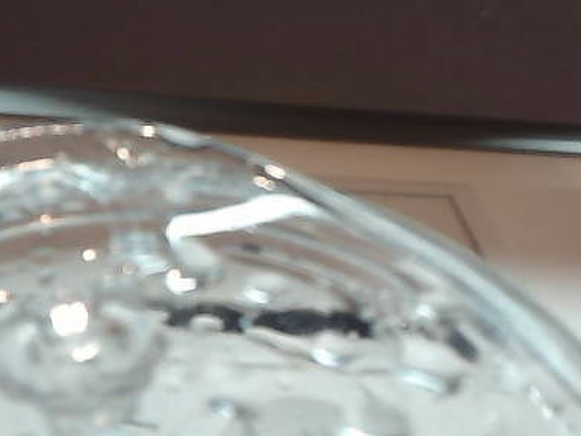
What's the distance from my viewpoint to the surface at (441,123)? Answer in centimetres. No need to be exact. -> 36
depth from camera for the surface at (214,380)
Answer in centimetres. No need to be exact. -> 22
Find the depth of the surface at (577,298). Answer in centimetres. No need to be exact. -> 27
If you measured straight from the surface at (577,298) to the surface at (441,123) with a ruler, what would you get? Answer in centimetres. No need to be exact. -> 12
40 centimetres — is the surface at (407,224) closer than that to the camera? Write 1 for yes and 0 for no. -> 1
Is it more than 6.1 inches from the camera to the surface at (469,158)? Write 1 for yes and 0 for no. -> 1
